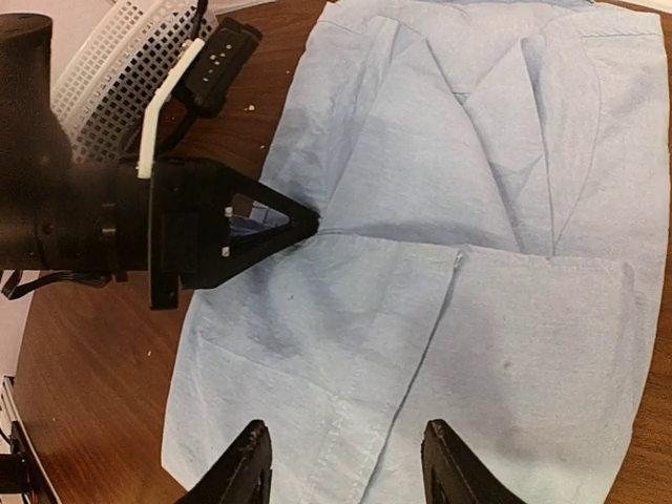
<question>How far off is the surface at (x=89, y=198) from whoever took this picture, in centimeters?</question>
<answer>~13.5 centimeters</answer>
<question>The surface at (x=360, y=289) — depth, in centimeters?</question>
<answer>~18.8 centimeters</answer>
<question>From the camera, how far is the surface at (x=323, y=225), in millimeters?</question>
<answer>~211 millimeters</answer>
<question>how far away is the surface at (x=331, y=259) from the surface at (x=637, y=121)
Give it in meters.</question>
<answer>~0.205 meters</answer>
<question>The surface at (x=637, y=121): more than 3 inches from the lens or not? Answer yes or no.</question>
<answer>yes</answer>
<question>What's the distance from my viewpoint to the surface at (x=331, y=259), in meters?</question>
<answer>~0.198 meters</answer>
